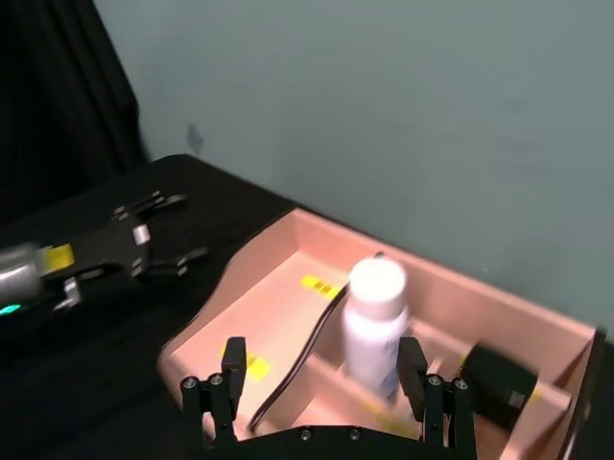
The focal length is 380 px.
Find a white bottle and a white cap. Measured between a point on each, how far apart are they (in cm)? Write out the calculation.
White bottle: pixel (376, 316), depth ≈ 23.2 cm
White cap: pixel (378, 278), depth ≈ 23.3 cm
Gap in the image plane ≈ 2.4 cm
Depth gap = 23.3 - 23.2 = 0.1 cm
Total distance = √(gap in the image plane² + depth gap²) = √(2.4² + 0.1²) = 2.4 cm
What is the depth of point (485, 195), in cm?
42.2
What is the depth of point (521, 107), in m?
0.353
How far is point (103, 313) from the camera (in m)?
0.486
